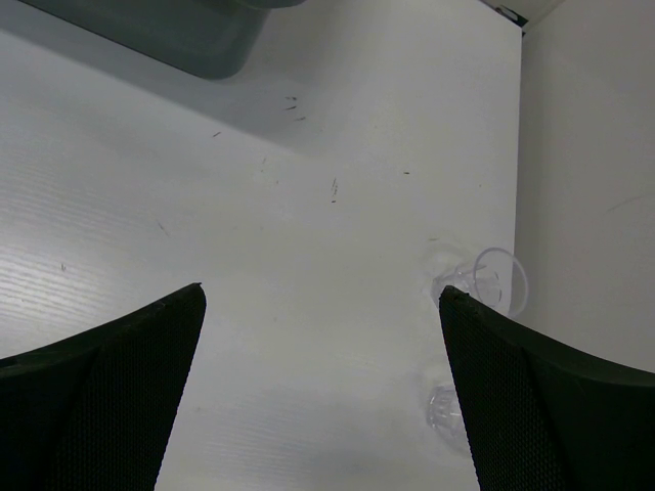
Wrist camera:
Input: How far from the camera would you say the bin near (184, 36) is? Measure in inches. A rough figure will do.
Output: 12
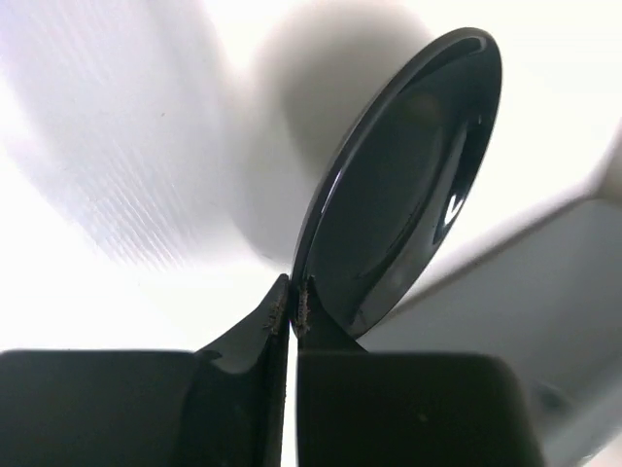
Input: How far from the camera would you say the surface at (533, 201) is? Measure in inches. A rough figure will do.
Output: 14
